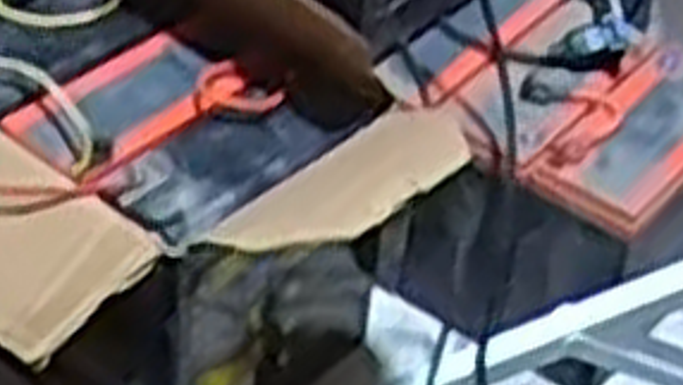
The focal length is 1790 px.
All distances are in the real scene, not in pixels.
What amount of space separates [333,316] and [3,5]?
29.4 cm

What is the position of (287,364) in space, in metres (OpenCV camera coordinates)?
(-0.034, 0.107, 1.116)

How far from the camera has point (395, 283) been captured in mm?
1197

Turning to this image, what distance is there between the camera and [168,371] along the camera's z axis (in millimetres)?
1022

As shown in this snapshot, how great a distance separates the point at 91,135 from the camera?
1006 mm

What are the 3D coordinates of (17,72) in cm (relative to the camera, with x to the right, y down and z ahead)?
(-19.0, -7.0, 105.3)

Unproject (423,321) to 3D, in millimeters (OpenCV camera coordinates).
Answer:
(55, 87, 1201)

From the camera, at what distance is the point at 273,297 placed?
1106 millimetres

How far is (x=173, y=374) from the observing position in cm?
102.1

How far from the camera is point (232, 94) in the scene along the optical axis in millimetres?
1037

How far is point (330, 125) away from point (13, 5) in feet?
0.699

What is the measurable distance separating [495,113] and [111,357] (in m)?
0.281

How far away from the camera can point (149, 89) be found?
1052 millimetres

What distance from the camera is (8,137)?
1018 mm

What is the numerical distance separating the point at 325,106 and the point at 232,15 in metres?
0.085

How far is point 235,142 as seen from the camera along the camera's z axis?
102.8cm

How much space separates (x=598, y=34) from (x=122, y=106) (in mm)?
328
